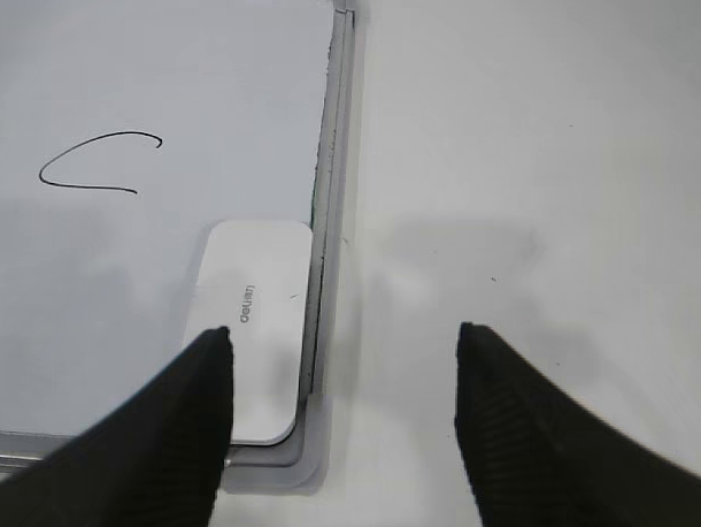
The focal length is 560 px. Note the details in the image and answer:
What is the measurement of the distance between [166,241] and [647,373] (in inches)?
11.91

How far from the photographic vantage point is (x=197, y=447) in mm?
96

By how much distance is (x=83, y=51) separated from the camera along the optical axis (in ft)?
1.52

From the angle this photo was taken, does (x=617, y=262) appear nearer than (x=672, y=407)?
No

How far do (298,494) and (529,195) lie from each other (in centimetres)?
25.3

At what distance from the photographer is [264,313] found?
29.6 centimetres

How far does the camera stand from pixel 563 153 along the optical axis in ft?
1.40

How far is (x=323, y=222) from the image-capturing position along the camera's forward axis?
0.38 metres

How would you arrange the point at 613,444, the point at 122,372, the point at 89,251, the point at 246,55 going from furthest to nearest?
the point at 246,55, the point at 89,251, the point at 122,372, the point at 613,444

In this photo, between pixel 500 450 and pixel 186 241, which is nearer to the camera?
pixel 500 450

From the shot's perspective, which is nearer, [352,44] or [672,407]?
[672,407]

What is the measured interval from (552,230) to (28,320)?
0.33 m

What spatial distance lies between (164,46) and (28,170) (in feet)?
0.52

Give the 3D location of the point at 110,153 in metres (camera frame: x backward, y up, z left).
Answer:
(-0.403, 0.079, 0.171)

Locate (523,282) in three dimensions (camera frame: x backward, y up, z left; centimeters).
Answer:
(-36.3, -1.2, -11.1)

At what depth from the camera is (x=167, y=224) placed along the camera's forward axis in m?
0.37

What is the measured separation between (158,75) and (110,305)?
21.1cm

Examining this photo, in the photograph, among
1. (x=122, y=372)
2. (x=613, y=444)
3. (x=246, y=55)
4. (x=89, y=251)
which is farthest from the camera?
(x=246, y=55)

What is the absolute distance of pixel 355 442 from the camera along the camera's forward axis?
30.5cm

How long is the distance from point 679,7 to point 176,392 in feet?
2.06

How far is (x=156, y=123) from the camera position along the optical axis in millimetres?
421

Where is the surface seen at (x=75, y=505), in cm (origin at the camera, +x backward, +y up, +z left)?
(-6.3, -2.6, 3.0)

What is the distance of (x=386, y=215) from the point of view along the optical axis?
38.9 cm
